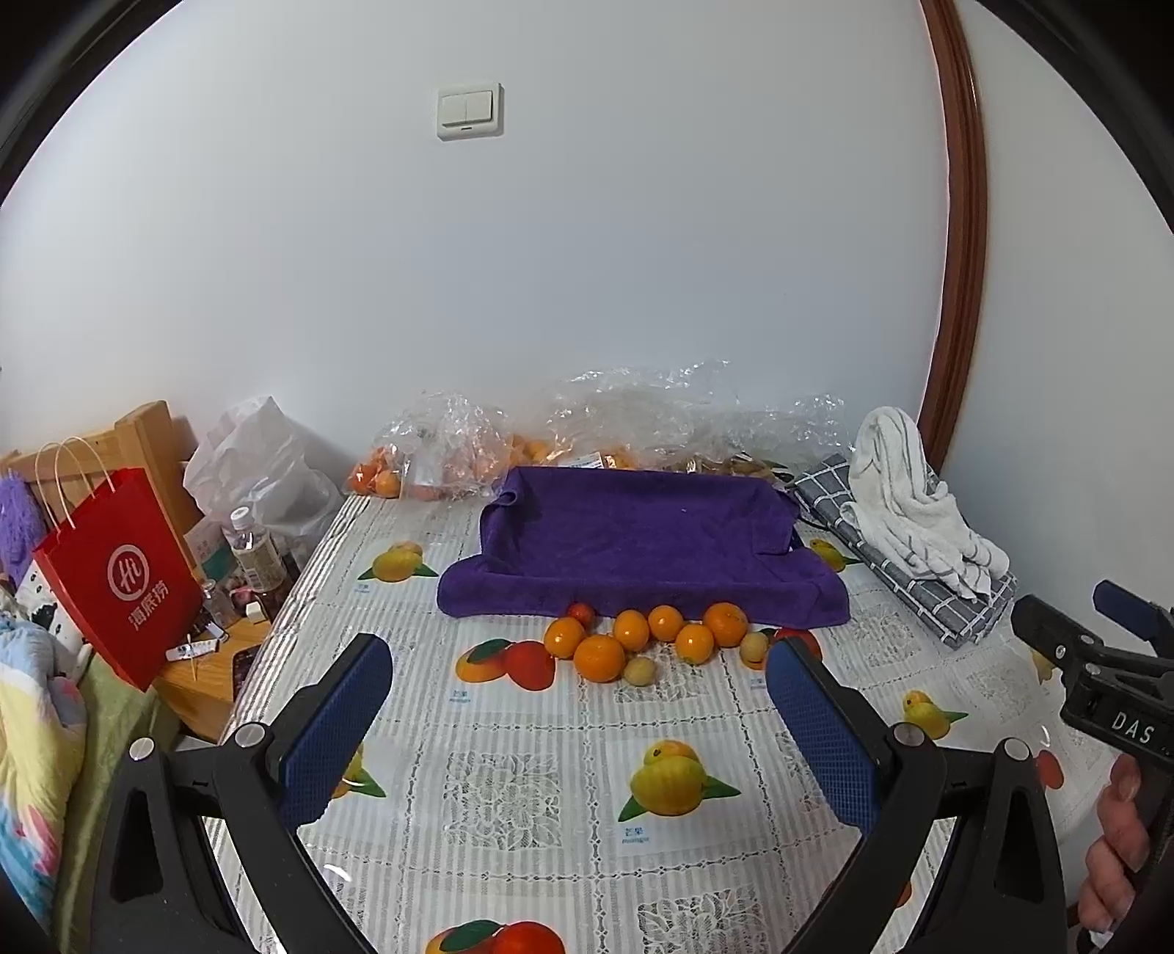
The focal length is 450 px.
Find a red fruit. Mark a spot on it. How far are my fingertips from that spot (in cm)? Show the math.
Where the fingertips would meet: pixel (578, 626), depth ~ 13.1 cm
Red fruit: pixel (527, 660), depth ~ 35.9 cm
Ahead = object depth - fingertip depth = 35.9 - 13.1 = 22.8 cm
Right of the fingertips ~ -4.3 cm
Down from the fingertips ~ 9.1 cm
Straight-line distance = sqrt(ahead**2 + right**2 + down**2) = sqrt(22.8**2 + (-4.3)**2 + 9.1**2) = 24.9 cm
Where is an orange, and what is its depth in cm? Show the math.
Position in the image: (601, 657)
Edges: (573, 655), (625, 662)
Apparent span = sqrt((625 - 573)**2 + (662 - 655)**2) = 52 px
Actual span ~ 4.1 cm
Depth = focal length * actual span / apparent span = 450 * 4.1 / 52 = 35.5 cm
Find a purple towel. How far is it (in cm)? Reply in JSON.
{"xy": [613, 541], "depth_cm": 49.0}
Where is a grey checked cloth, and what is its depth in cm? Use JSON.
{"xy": [960, 621], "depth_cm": 33.8}
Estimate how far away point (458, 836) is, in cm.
22.7
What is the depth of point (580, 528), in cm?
50.9
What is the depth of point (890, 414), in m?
0.484
